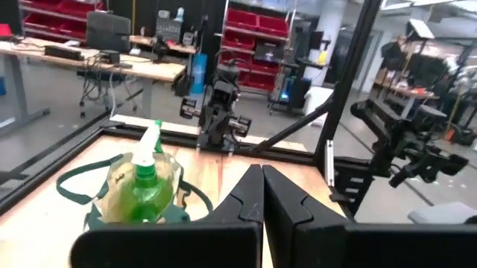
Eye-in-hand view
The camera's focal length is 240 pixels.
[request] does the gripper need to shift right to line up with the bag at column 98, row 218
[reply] No
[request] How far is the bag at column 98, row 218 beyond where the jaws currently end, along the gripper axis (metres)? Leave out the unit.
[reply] 0.137
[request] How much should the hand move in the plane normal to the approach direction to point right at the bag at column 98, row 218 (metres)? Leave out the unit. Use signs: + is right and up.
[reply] -0.179, -0.134
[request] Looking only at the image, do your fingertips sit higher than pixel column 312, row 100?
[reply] No
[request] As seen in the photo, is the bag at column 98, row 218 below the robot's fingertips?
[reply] Yes
